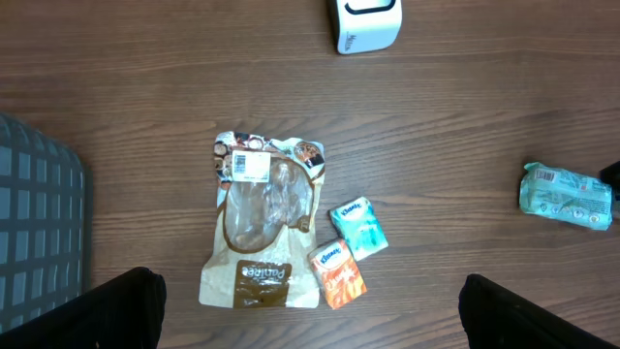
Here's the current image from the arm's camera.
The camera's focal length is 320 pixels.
<question>Would the hand remain short of the white barcode sticker located at (250, 161) following a 600 millimetres forward move along its axis? Return JSON.</question>
<answer>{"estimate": false}</answer>
<question>Sideways adjustment for the grey basket located at (46, 199)? Report lengths in millimetres. Return JSON. Positive means right.</question>
<answer>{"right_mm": -265}</answer>
<question>I need the approach-axis distance from the fingertips to the grey basket located at (46, 199). Report lengths in millimetres. Return JSON.</question>
<answer>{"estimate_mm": 197}</answer>
